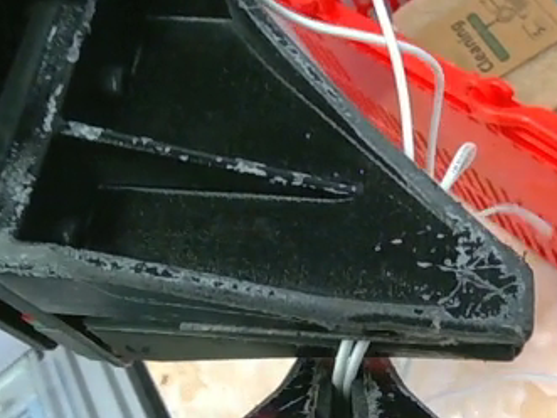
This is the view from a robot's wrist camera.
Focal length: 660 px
Which of point (x=458, y=91) and point (x=434, y=196) is at the greater distance from the camera?

The more distant is point (x=458, y=91).

Quick one: point (x=549, y=337) or point (x=214, y=48), which is farther out from the camera?

point (x=549, y=337)

How far back from the lens is point (x=371, y=299)?

The depth is 10.1 centimetres.

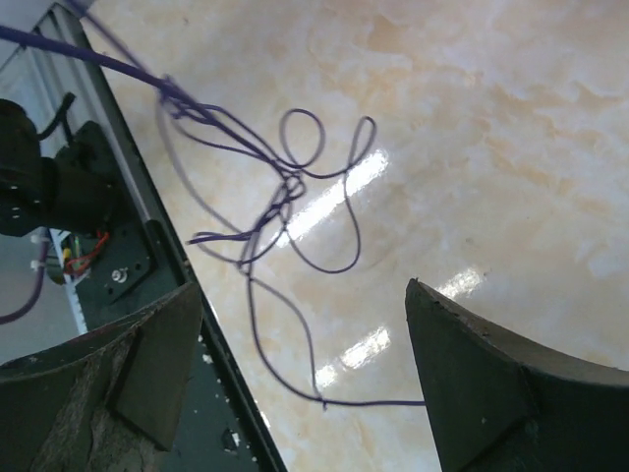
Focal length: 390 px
Which of point (x=308, y=188) and point (x=480, y=408) is at the greater distance from the camera?

The more distant is point (x=308, y=188).

Quick one: point (x=584, y=109) or point (x=219, y=452), which is farther out from the camera?

point (x=219, y=452)

How far back from the lens is point (x=264, y=445)?

The depth is 28.6 centimetres.

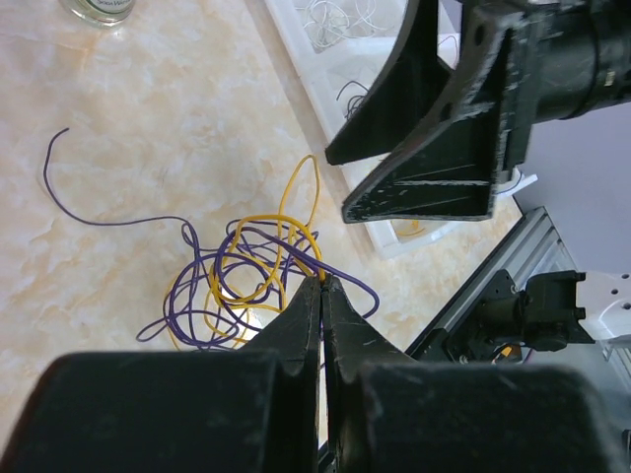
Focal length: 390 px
Which of point (x=198, y=72) and point (x=89, y=260) is at the greater distance from the camera?

The more distant is point (x=198, y=72).

Quick one: point (x=581, y=251) or point (x=272, y=400), which is farther out from the camera?

point (x=581, y=251)

How far back from the lens is point (x=391, y=117)?

The depth is 25.0 centimetres.

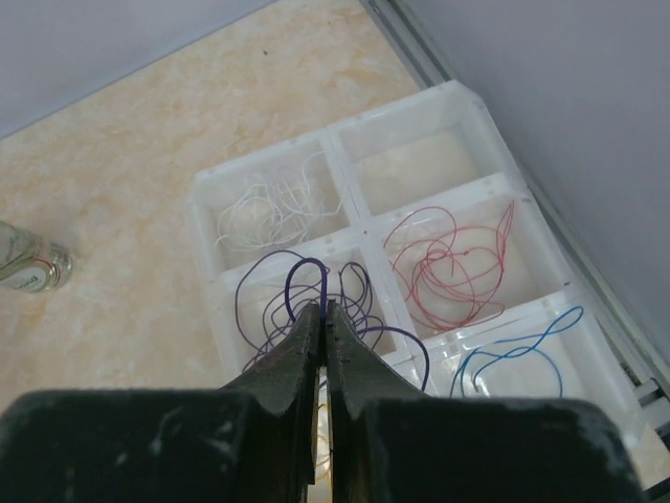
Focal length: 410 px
Which of point (x=257, y=356) and point (x=635, y=115) is at the greater distance from the camera?

The more distant is point (x=257, y=356).

How far back from the lens is point (x=182, y=257)?

The depth is 48.1 centimetres.

